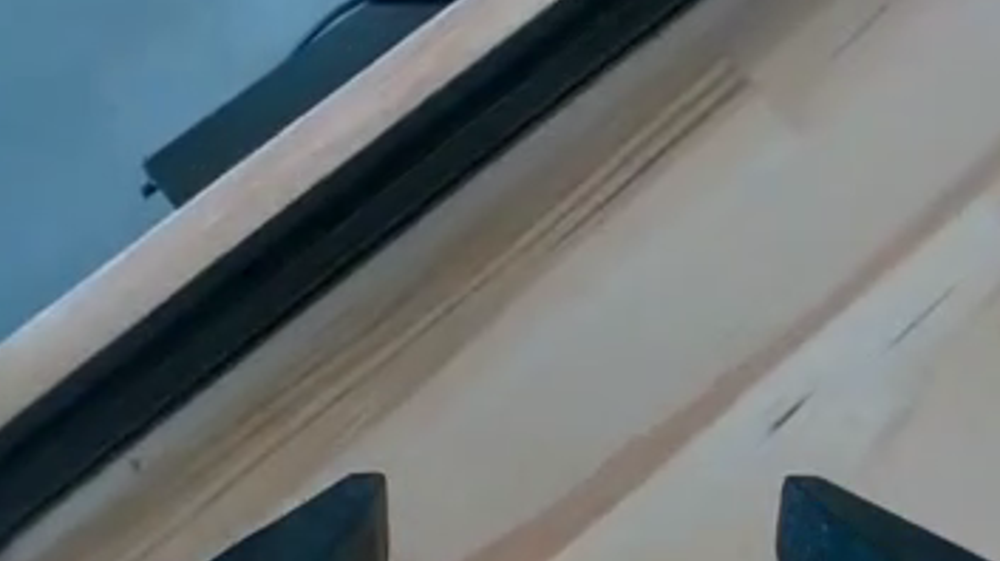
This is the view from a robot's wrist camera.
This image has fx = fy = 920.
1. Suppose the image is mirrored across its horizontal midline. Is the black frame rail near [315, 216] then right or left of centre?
left
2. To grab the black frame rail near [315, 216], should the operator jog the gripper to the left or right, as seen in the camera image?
left
